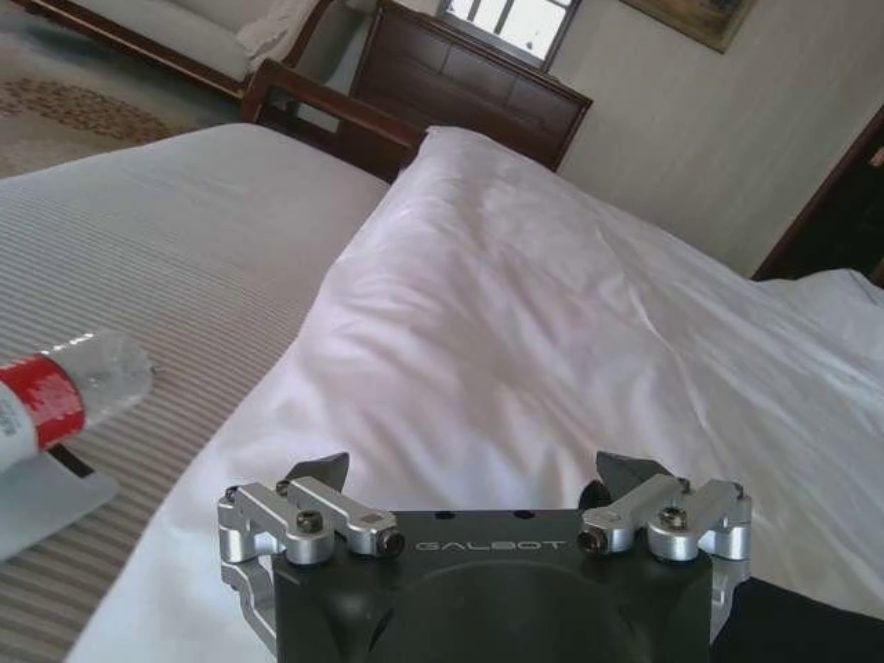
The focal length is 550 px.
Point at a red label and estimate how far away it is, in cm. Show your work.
Pixel: (35, 379)
Edges: (23, 359), (67, 436)
Size in the image = √((67 − 23)² + (436 − 359)²) = 89 px
Real size ≈ 5.6 cm
Depth = focal length × real size ÷ size in the image = 550 × 5.6 ÷ 89 = 34.6 cm
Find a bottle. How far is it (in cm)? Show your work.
Pixel: (60, 392)
Edges: (43, 351), (81, 430)
Size in the image = √((81 − 43)² + (430 − 351)²) = 88 px
Real size ≈ 5.8 cm
Depth = focal length × real size ÷ size in the image = 550 × 5.8 ÷ 88 = 36.2 cm
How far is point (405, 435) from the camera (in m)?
0.28
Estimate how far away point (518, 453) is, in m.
0.30
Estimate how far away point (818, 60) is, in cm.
298.1
